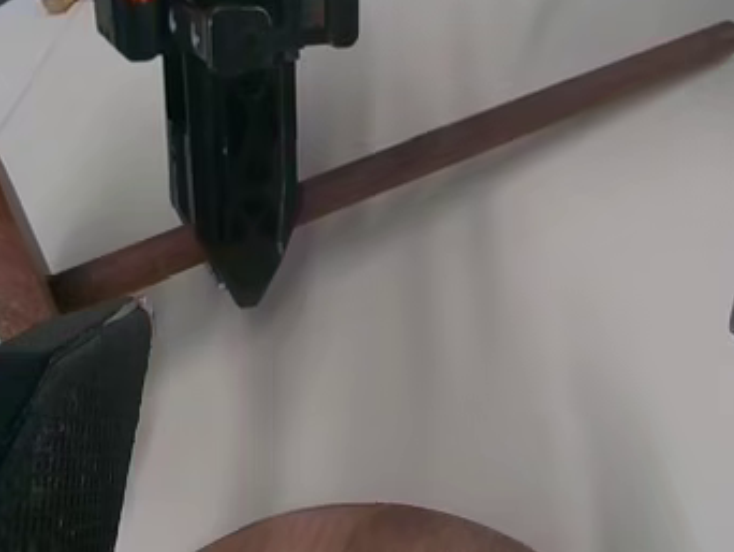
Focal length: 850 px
### If you measured from the camera, how much farther would the surface at x=717, y=52 be than the surface at x=683, y=492?
91mm.

### If you measured from the camera, how much farther would the surface at x=436, y=404 be than the surface at x=123, y=376?
129mm.

### If you measured from the camera, how much farther would the surface at x=189, y=280 be than the surface at x=574, y=389?
60mm.

### Tell me the distance from the viewpoint to the surface at x=389, y=449.
216mm.

### From the surface at x=189, y=280, how far is the surface at x=717, y=52?
192mm.

